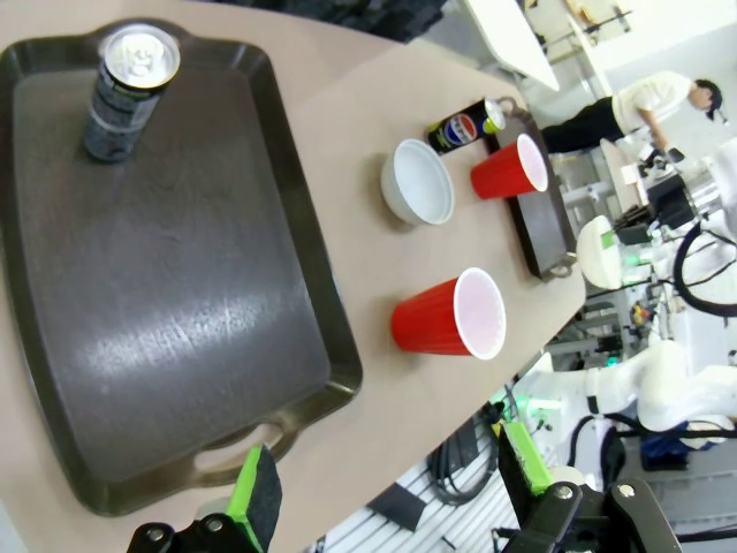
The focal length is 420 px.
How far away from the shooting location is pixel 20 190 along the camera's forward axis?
0.774 feet

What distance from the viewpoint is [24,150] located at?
239 millimetres

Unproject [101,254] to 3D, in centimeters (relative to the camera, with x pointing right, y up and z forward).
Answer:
(-20.1, 2.5, 28.4)

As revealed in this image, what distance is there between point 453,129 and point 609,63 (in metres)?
2.80

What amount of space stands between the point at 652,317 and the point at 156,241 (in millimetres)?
2737

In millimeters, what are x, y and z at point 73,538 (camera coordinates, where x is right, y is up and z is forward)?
(-216, -191, 219)

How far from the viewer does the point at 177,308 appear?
0.33m

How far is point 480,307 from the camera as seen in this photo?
47.0 cm

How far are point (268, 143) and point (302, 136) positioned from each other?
0.208ft

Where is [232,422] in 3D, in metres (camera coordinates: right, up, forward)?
(-0.113, -0.121, 0.345)

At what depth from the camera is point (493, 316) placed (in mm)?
467

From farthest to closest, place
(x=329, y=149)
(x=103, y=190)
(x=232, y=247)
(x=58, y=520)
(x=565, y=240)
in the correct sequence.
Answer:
(x=565, y=240), (x=329, y=149), (x=232, y=247), (x=103, y=190), (x=58, y=520)

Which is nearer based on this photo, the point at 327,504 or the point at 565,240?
the point at 327,504

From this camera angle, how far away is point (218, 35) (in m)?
0.39

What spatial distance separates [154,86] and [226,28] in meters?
0.26

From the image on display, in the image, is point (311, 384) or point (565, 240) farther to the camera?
point (565, 240)

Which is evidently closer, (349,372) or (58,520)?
(58,520)

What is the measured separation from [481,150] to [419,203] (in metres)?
0.31

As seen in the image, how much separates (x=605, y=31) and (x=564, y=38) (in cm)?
39.4

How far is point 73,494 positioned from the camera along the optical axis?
23.2 cm

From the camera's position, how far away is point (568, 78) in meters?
2.72

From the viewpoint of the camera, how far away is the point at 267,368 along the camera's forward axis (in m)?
0.38

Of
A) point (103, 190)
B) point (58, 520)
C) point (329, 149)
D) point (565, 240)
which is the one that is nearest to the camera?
point (58, 520)
